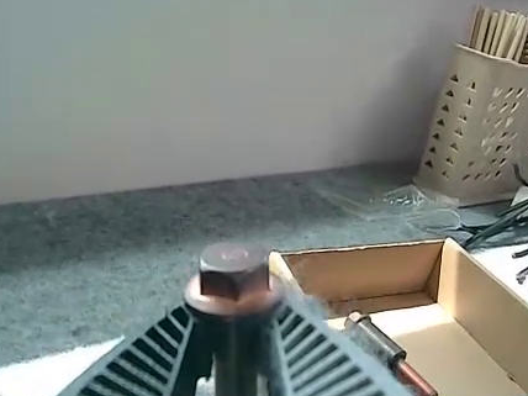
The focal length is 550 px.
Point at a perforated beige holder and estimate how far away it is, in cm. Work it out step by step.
Location: (502, 107)
Edges: (473, 203), (519, 64)
Size in the image = sqrt((519 - 473)^2 + (203 - 64)^2) = 146 px
Actual size ≈ 15.2 cm
Distance from the camera = focal length * actual size / size in the image = 550 * 15.2 / 146 = 57.3 cm
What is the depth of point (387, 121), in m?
0.656
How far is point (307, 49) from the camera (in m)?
0.553
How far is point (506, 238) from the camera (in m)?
0.552
